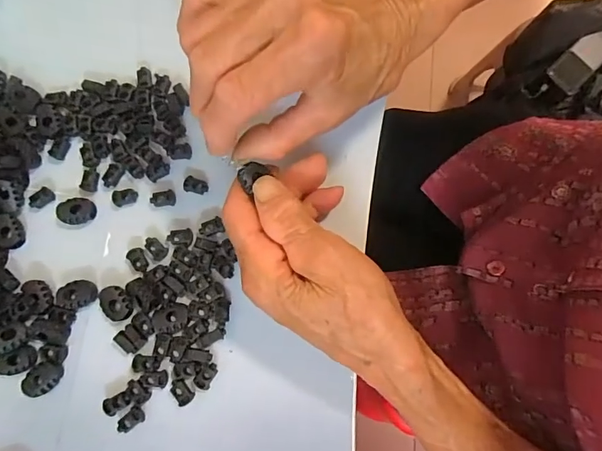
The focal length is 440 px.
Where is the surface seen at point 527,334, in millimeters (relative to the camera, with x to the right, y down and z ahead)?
(160, 77, 311)

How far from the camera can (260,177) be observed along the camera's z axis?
0.23m

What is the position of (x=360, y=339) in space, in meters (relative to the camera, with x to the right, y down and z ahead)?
(0.028, 0.053, 0.206)

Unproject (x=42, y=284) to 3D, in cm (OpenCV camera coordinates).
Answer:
(-15.7, 3.6, 26.7)

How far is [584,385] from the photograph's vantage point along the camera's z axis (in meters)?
0.23

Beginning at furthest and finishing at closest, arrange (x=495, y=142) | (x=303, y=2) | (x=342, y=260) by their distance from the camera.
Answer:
(x=495, y=142) → (x=342, y=260) → (x=303, y=2)

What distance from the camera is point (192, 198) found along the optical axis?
28.3 centimetres

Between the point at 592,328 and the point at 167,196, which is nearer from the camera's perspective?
the point at 592,328

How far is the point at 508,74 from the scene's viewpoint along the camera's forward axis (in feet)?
2.31

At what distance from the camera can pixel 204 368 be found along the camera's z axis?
25.8 cm

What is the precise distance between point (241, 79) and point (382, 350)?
0.14m

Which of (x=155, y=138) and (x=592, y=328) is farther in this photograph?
(x=155, y=138)

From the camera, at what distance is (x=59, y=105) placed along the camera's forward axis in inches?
11.40

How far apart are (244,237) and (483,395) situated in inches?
9.27

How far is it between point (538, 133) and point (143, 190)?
347 millimetres

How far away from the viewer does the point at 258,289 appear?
8.37 inches

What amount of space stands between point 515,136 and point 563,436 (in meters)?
0.25

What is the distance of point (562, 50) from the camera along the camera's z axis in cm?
69.3

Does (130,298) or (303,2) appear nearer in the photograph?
(303,2)

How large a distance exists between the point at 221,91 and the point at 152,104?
0.12 m

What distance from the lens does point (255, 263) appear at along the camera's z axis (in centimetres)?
21.6

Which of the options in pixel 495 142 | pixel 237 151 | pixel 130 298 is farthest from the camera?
pixel 495 142

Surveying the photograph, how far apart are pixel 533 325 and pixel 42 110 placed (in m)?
0.37
